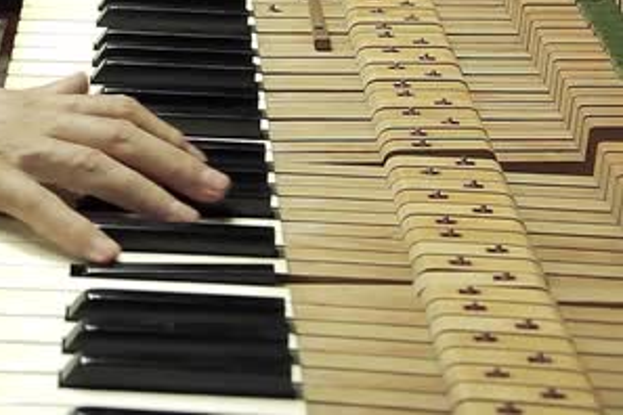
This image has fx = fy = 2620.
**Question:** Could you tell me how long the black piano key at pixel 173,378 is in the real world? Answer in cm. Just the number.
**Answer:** 9.4

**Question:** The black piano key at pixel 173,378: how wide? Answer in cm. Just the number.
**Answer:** 1.1

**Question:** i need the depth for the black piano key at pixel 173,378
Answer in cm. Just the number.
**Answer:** 105.2

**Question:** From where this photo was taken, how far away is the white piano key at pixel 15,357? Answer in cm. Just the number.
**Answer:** 107.7

